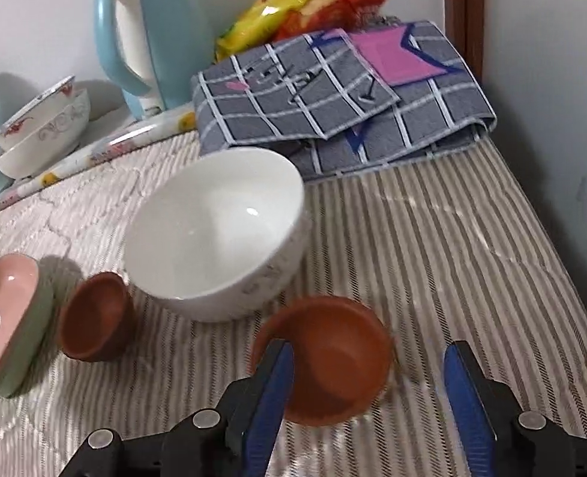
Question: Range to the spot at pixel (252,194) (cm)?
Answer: 26.2 centimetres.

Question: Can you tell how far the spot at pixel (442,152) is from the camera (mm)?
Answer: 289 millimetres.

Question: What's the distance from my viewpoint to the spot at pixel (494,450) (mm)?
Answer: 60 millimetres.

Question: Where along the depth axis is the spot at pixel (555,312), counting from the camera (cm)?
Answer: 18.2 centimetres.

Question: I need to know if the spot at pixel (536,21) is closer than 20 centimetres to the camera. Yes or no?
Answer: No.

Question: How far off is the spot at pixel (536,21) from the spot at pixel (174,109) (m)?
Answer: 0.438 metres.

